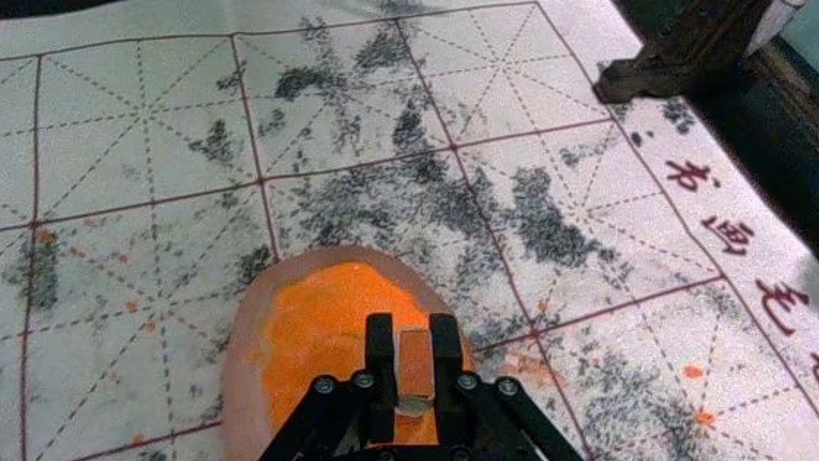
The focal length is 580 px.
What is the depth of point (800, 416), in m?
0.232
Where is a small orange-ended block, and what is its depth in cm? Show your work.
Position in the image: (414, 344)
Opposite edges: (415, 330), (415, 414)
Apparent size = 414 - 330 = 84 px
Physical size ≈ 2.2 cm
Distance from the camera = focal length · physical size / apparent size = 580 · 2.2 / 84 = 15.2 cm
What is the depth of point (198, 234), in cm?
25.3
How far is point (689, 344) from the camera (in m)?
0.246
